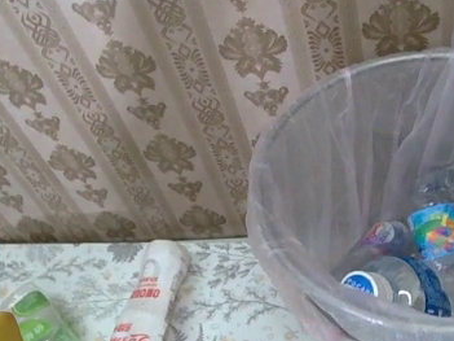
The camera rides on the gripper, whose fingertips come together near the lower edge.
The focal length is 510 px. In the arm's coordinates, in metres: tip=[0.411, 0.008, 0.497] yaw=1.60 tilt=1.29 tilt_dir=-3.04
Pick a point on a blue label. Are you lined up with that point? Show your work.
Blue label: at (432, 284)
Where the gripper would land if lowered vertically: below the picture
Offset right in the picture ≈ 0.075 m
Offset up in the picture ≈ 0.155 m
Picture right, in the arm's axes = (cos(yaw), sin(yaw)) = (cos(1.60), sin(1.60)) = (-0.029, 1.000)
Picture up, in the arm's axes = (-sin(yaw), cos(yaw)) = (-1.000, -0.029)
Move = offset right · picture right + offset up · picture up = 0.075 · (-0.029, 1.000) + 0.155 · (-1.000, -0.029) = (-0.157, 0.071) m
New position = tip + move = (0.411, 0.008) + (-0.157, 0.071) = (0.254, 0.079) m
Length of the move = √((-0.157)² + 0.071²) = 0.172 m
Lined up (within 0.02 m)? 0.172 ≥ 0.02, so no
